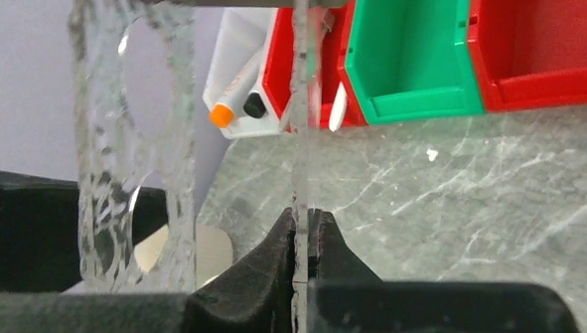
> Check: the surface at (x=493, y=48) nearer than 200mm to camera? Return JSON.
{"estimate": false}
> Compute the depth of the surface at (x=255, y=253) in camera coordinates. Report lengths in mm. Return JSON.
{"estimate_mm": 101}
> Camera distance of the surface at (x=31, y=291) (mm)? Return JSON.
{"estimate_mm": 176}
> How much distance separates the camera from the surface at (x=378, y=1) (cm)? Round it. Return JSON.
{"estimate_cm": 44}
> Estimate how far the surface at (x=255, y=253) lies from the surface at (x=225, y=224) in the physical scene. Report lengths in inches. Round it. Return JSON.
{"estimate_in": 20}
